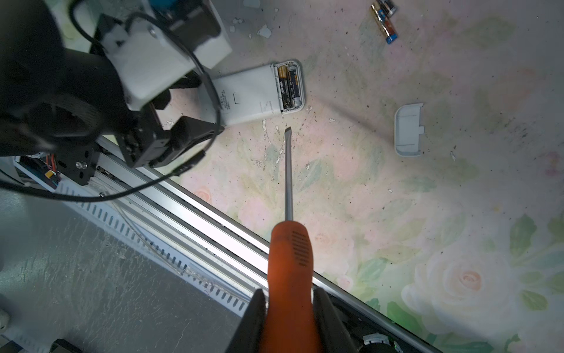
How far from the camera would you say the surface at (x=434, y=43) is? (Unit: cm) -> It's 22.1 cm away.
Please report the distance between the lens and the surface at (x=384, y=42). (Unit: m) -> 0.227 m, roughly.
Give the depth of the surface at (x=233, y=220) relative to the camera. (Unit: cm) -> It's about 30.3 cm away.
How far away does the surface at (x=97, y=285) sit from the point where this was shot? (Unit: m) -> About 0.362 m from the camera.
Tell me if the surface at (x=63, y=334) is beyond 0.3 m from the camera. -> yep
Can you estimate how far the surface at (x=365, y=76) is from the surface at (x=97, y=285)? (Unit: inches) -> About 21.3 in.
